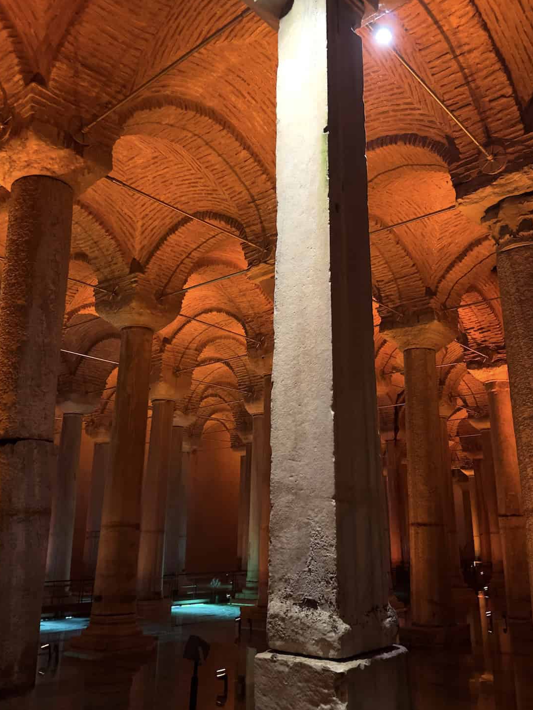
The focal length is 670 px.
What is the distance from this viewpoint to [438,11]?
635 cm

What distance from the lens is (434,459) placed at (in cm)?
983

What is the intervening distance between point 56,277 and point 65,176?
3.40ft

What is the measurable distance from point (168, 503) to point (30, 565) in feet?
45.1

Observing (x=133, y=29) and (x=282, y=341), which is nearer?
(x=282, y=341)

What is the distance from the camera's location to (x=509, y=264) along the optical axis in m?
6.28

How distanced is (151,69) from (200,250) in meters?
4.12

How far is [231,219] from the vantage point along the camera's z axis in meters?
10.0

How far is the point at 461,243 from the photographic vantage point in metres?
10.8

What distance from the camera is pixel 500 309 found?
13.6 meters

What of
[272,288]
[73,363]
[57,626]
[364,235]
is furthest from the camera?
[73,363]

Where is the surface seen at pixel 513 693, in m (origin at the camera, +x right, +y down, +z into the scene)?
(2.42, 3.31, 6.68)

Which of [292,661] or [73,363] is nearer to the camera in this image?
[292,661]

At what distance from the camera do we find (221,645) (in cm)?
1013

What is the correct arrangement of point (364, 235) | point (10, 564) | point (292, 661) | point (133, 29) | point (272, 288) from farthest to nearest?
point (272, 288)
point (133, 29)
point (10, 564)
point (364, 235)
point (292, 661)

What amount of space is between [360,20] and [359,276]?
6.02 feet

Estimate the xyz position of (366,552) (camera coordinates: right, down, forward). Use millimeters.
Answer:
(428, 840, 2910)

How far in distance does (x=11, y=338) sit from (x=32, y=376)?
35 centimetres

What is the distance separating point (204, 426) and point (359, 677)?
76.1 ft

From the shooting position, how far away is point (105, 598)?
9301 mm

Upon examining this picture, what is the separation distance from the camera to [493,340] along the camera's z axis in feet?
42.6

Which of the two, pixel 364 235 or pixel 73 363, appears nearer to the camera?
pixel 364 235

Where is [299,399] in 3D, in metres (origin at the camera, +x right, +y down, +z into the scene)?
(0.15, 0.20, 3.01)
